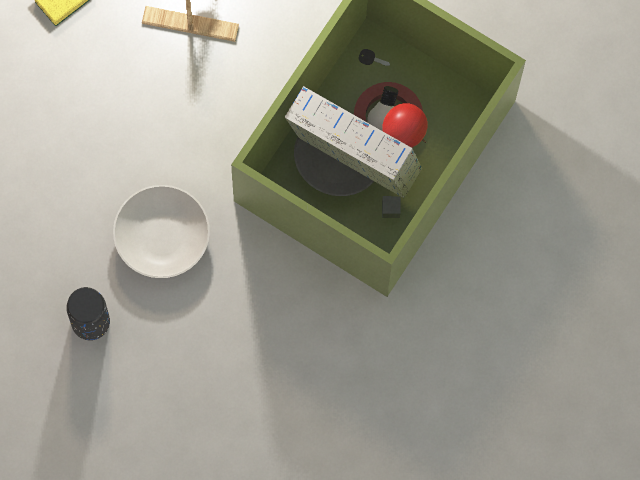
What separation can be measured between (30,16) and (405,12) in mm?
641

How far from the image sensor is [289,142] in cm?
475.1

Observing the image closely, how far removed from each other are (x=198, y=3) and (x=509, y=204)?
62.4 cm

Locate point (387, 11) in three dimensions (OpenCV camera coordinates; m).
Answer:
(0.111, -0.376, 4.712)

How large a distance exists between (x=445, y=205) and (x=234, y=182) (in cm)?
35.9

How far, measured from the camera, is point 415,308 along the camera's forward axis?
4686 mm

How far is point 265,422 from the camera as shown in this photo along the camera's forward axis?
4.636 meters

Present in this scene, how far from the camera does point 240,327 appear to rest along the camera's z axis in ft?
15.337

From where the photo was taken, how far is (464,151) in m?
4.524

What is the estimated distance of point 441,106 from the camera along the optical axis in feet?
15.649

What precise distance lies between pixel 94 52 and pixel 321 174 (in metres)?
0.441

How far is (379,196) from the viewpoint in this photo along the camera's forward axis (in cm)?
473.0

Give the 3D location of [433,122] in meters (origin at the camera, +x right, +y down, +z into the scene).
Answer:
(0.189, -0.196, 4.763)

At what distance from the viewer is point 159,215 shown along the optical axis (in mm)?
4716

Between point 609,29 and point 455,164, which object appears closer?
point 455,164
